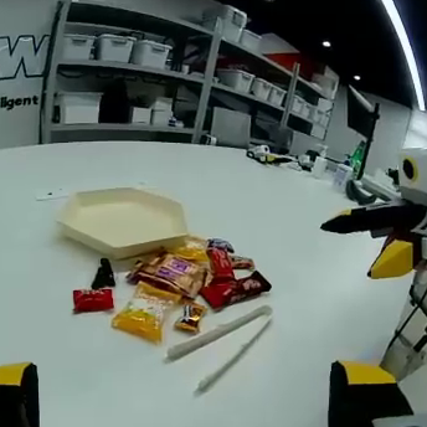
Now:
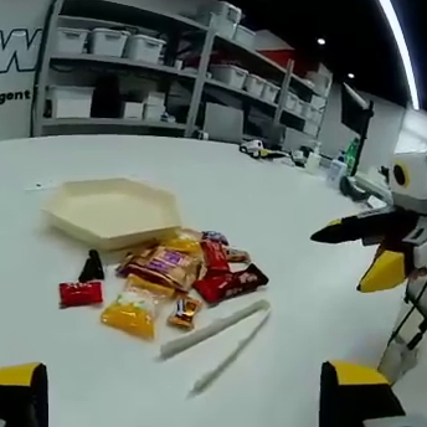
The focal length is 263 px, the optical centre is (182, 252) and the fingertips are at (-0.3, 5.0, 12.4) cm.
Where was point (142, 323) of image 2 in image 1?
[150, 328]
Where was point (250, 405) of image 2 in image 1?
[250, 405]
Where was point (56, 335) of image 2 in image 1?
[67, 341]
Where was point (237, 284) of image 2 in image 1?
[241, 291]
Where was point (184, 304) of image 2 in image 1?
[190, 310]
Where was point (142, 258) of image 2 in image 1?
[150, 266]
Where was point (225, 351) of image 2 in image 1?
[228, 354]
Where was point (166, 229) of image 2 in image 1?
[175, 237]
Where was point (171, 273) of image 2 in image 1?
[178, 281]
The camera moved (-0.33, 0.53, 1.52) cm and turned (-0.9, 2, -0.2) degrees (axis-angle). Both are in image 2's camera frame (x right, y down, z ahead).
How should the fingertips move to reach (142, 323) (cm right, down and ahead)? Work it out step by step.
In image 1: (150, 328)
Lens distortion: small
Without the rotation = (150, 328) rotated by (0.9, -2, 0.2) degrees = (141, 324)
Parallax in x = 141 - 142 = -1 px, too small to triangulate
Depth: about 23.2 cm
Right of the camera: about -3.7 cm
Down from the camera: about 6.5 cm
Offset = (right, down, depth) - fingertips = (-3.7, 6.5, 23.2) - (-0.3, 5.0, 12.4) = (-3.4, 1.5, 10.8) cm
Between the fingers? no
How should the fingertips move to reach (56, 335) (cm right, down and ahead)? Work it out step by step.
In image 1: (67, 341)
Lens distortion: too large to triangulate
Depth: about 21.0 cm
Right of the camera: about -11.4 cm
Down from the camera: about 7.6 cm
Offset = (right, down, depth) - fingertips = (-11.4, 7.6, 21.0) - (-0.3, 5.0, 12.4) = (-11.1, 2.6, 8.6) cm
Between the fingers? no
